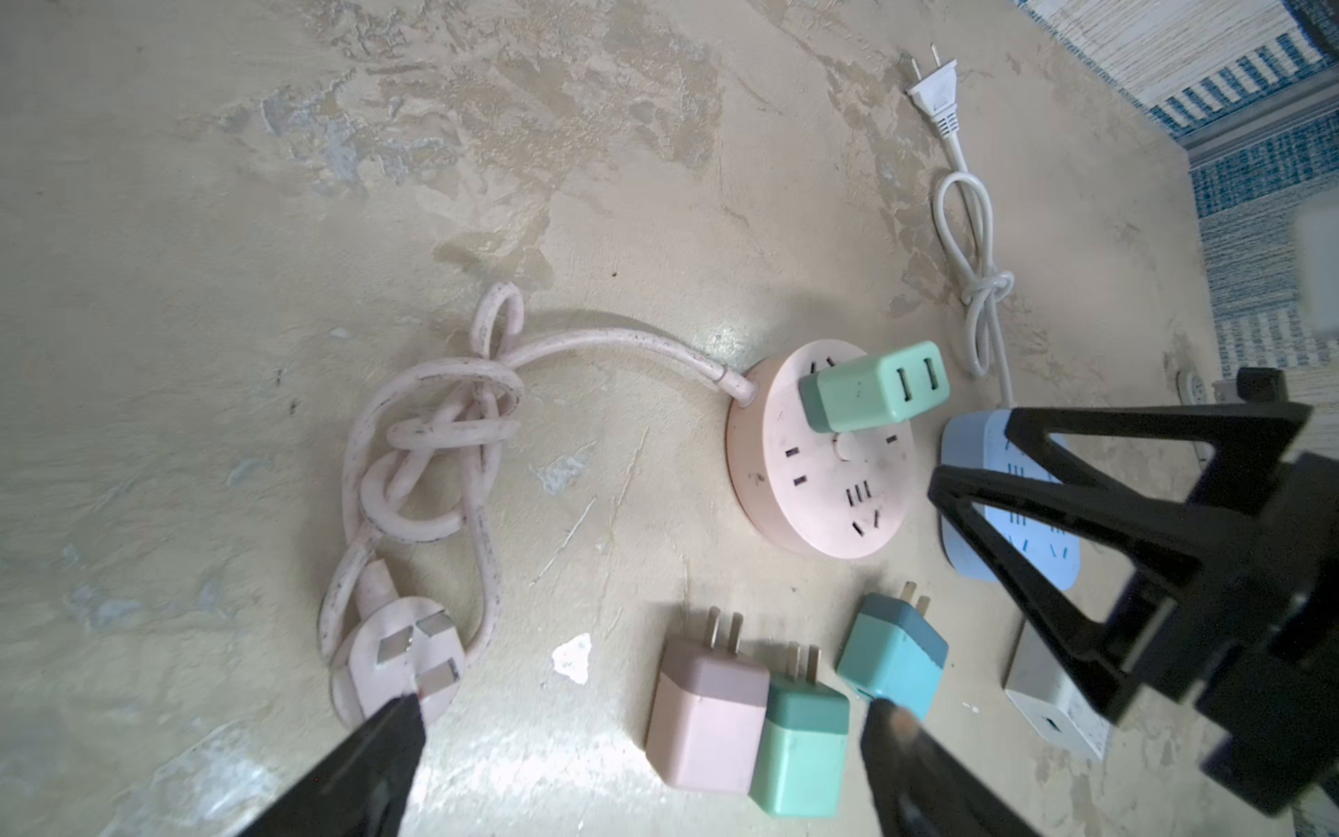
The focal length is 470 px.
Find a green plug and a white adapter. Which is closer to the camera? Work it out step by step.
Green plug: at (872, 390), depth: about 18.5 cm
White adapter: at (402, 655), depth: about 14.0 cm
Compare the depths: 14.0 < 18.5
Answer: white adapter
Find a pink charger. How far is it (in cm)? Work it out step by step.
Pixel: (708, 707)
Edges: (656, 689), (765, 711)
Span in pixels = sqrt((765 - 656)^2 + (711 - 689)^2) = 111 px
Actual span: about 4.6 cm
Distance from the camera = focal length * actual span / span in pixels = 470 * 4.6 / 111 = 19.5 cm
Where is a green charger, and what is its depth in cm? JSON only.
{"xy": [802, 754], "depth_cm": 19.8}
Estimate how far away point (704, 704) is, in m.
0.183
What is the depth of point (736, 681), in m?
0.189
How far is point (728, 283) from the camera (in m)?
0.251
